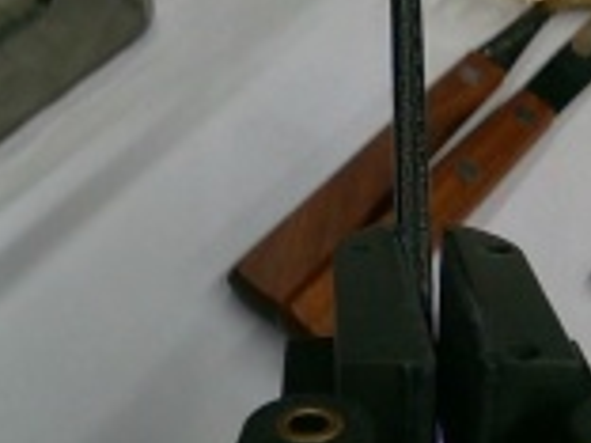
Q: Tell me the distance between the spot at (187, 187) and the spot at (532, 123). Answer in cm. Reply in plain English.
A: The real-world distance between the spot at (187, 187) and the spot at (532, 123) is approximately 9.2 centimeters.
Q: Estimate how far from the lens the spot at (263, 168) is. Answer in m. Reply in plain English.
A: In camera coordinates, the spot at (263, 168) has a depth of 0.212 meters.
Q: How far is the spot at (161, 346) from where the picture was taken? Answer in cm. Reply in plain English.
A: The camera is separated from the spot at (161, 346) by 18.4 centimeters.
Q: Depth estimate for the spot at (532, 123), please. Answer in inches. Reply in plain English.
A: In camera coordinates, the spot at (532, 123) has a depth of 8.5 inches.
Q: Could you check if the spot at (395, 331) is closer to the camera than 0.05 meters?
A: no
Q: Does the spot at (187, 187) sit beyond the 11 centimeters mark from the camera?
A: yes
